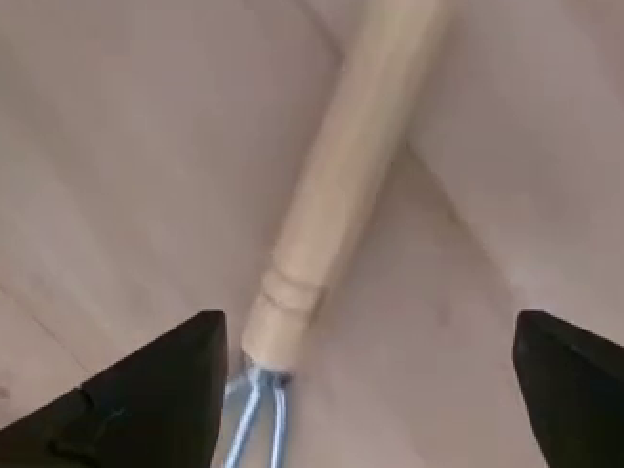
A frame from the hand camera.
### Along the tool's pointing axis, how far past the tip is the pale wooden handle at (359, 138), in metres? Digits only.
0.034

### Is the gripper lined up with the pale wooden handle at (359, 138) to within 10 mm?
no

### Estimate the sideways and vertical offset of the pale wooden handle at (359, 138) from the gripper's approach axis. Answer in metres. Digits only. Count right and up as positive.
(-0.002, 0.030)

